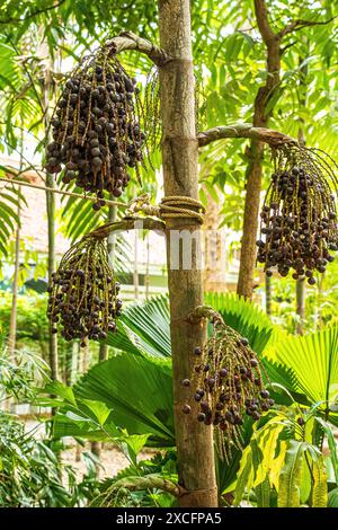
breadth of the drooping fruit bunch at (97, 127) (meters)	0.40
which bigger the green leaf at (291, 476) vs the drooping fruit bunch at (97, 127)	drooping fruit bunch
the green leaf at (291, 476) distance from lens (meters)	4.76
